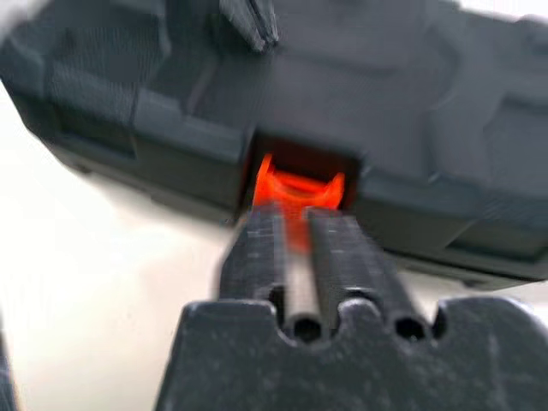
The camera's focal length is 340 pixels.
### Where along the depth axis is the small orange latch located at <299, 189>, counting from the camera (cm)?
The distance between the lens and the small orange latch located at <299, 189> is 11.1cm.

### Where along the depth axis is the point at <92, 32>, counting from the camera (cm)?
The distance between the lens and the point at <92, 32> is 12.3cm.

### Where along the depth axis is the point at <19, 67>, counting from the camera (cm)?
The distance between the lens and the point at <19, 67> is 11.3cm.

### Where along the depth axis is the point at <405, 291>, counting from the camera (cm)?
The distance between the lens and the point at <405, 291> is 6.6cm.

